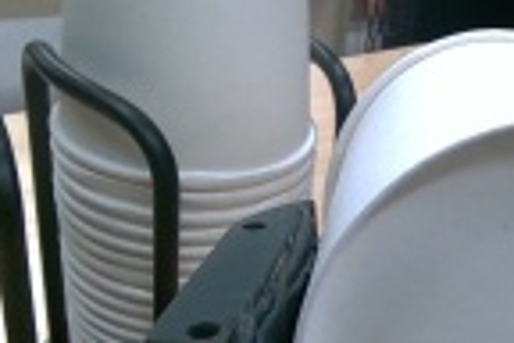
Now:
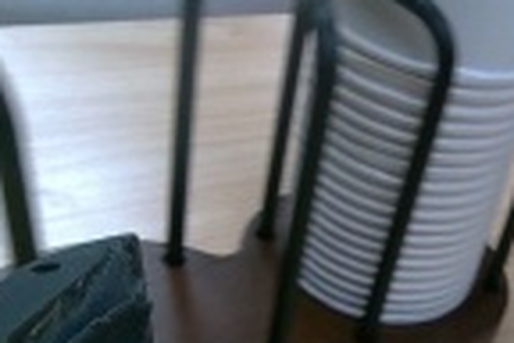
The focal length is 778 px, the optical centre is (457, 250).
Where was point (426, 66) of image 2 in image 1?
[146, 174]
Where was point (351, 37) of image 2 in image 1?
[75, 151]
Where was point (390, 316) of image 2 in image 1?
out of view
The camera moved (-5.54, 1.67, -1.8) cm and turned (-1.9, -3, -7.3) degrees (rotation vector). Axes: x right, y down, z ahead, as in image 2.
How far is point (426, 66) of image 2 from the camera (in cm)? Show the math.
In image 1: (146, 174)
Lens distortion: small
With the camera's turn undone = (146, 174) rotated by (1.9, 3, 7.3) degrees = (204, 114)
Shift in x = 204 - 426 = -222 px
Pixels from centre = 204 - 457 = -253 px
Depth = (focal length * move right - pixels from centre * move ahead) / shift = (778 * (-5.54) - (-253) * (-1.8)) / (-222) = (-4310.12 - 455.4) / (-222) = -4765.52 / (-222) = 21.5 cm
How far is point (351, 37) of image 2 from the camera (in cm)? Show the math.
In image 1: (75, 151)
Lens distortion: small
With the camera's turn undone = (75, 151) rotated by (1.9, 3, 7.3) degrees = (139, 83)
Shift in x = 139 - 351 = -212 px
Pixels from centre = 139 - 457 = -318 px
Depth = (focal length * move right - pixels from centre * move ahead) / shift = (778 * (-5.54) - (-318) * (-1.8)) / (-212) = (-4310.12 - 572.4) / (-212) = -4882.52 / (-212) = 23.0 cm
